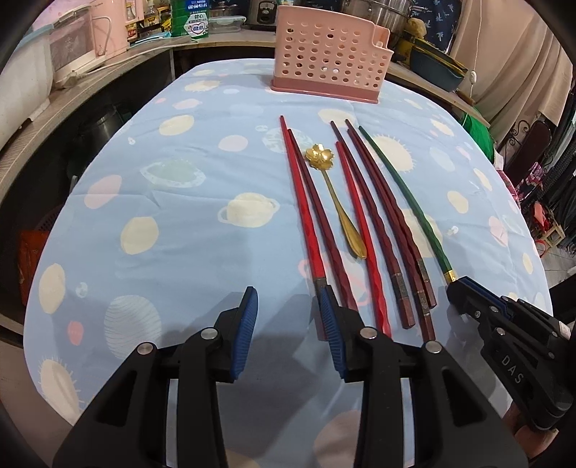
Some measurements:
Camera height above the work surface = 13.1 centimetres.
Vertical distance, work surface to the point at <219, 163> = 0.0 centimetres.
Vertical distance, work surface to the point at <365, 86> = 2.7 centimetres.
